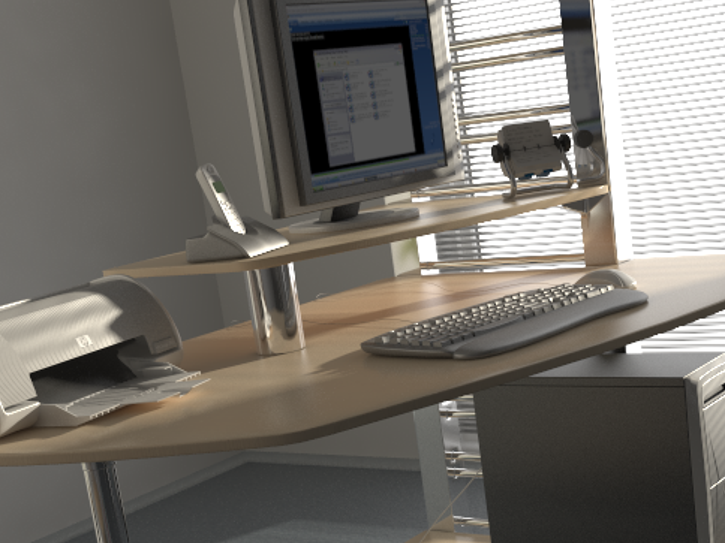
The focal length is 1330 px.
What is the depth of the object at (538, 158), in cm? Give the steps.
Opposite edges: (492, 157), (571, 140)
True size ≈ 15.7 cm
Size in the image = √((571 − 492)² + (157 − 140)²) = 81 px
Depth = focal length × true size ÷ size in the image = 1330 × 15.7 ÷ 81 = 257.8 cm
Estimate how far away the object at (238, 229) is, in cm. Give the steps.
Opposite edges: (186, 243), (288, 243)
True size ≈ 16.6 cm
Size in the image = 288 − 186 = 102 px
Depth = focal length × true size ÷ size in the image = 1330 × 16.6 ÷ 102 = 216.5 cm
